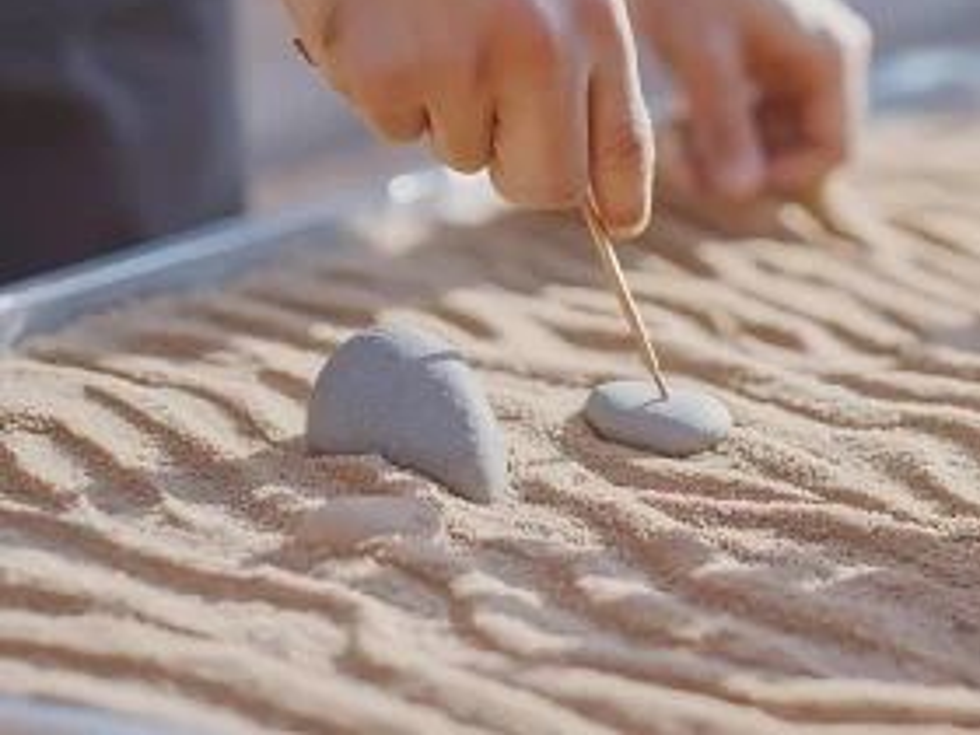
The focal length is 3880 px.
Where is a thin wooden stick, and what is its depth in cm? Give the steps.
Position in the image: (610, 274)
Edges: (292, 40), (670, 393)
Size in the image = √((670 - 292)² + (393 - 40)²) = 517 px
Physical size ≈ 15.0 cm
Distance from the camera = focal length × physical size / size in the image = 3880 × 15.0 / 517 = 112.6 cm
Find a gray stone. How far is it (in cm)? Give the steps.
Position in the image: (411, 411)
Edges: (327, 365), (505, 463)
Size in the image = √((505 - 327)² + (463 - 365)²) = 203 px
Physical size ≈ 5.6 cm
Distance from the camera = focal length × physical size / size in the image = 3880 × 5.6 / 203 = 107.0 cm
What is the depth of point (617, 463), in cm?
108.9
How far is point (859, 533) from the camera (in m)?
1.031
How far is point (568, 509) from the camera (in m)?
1.047
